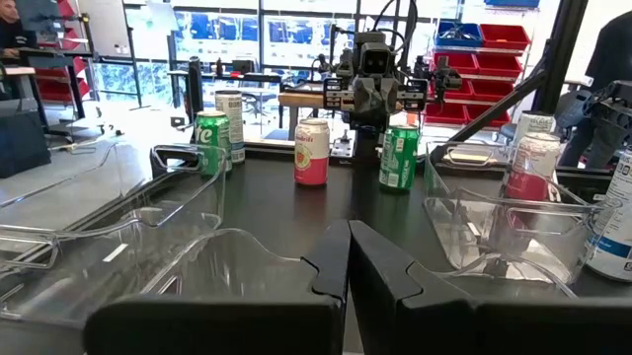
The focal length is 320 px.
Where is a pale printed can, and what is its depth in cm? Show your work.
Location: (310, 136)
Edge pixels: (310, 185), (313, 119)
Span in pixels = sqrt((313 - 310)**2 + (185 - 119)**2) = 66 px
Actual span ~ 10.4 cm
Depth = focal length * actual span / span in pixels = 320 * 10.4 / 66 = 50.4 cm
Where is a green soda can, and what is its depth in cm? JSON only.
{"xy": [211, 121], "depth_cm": 54.3}
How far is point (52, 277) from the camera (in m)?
0.300
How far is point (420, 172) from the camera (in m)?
0.591
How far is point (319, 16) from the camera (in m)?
2.981
